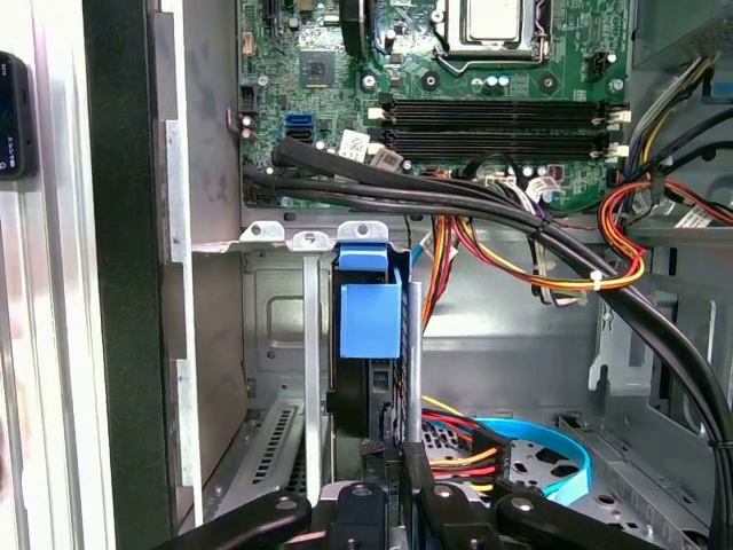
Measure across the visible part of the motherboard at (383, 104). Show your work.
Actual size ≈ 23.7 cm
Edges: (239, 104), (623, 104)
Size in pixels = 623 − 239 = 384 px
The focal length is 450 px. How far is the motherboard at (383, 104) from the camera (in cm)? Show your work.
Depth = focal length × actual size ÷ size in pixels = 450 × 23.7 ÷ 384 = 27.8 cm
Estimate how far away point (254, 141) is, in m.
0.287
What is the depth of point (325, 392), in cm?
16.8
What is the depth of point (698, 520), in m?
0.213
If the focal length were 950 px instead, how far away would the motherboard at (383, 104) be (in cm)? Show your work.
Depth = focal length × actual size ÷ size in pixels = 950 × 23.7 ÷ 384 = 58.6 cm
